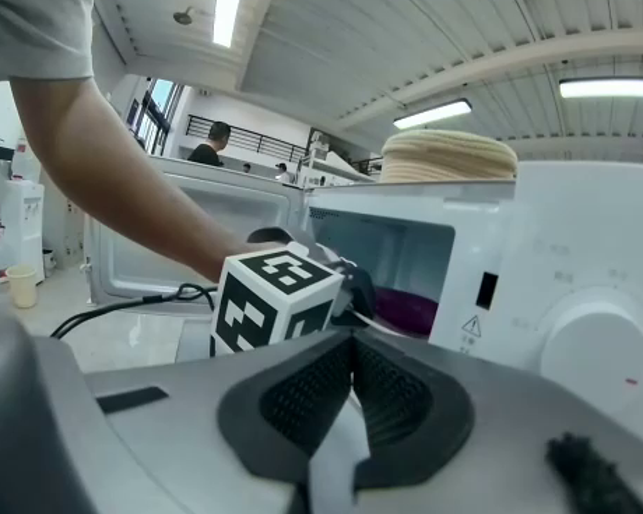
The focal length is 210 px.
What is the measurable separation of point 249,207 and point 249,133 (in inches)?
237.89

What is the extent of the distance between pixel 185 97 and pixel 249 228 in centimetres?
656.4

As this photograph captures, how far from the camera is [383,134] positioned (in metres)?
3.06

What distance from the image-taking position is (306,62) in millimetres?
1792

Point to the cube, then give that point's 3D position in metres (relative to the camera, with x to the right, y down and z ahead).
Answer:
(273,296), at (-0.027, 0.022, 0.118)

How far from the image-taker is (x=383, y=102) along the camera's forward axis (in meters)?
2.19

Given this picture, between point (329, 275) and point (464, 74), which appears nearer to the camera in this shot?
point (329, 275)

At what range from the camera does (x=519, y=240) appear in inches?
2.65

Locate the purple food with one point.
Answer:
(407, 313)

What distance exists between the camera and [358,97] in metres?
2.30

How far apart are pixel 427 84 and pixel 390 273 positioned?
2.36 metres

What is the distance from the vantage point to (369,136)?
3230 mm

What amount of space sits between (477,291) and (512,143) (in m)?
3.86

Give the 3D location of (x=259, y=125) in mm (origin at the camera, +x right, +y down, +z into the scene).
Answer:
(-1809, -3524, 5050)

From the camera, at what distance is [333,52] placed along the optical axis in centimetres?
157.9

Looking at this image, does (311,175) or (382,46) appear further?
(311,175)

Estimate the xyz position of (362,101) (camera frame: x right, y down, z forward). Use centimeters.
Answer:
(51.4, -213.5, 237.8)

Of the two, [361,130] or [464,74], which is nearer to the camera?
[464,74]

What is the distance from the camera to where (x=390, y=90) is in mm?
1990
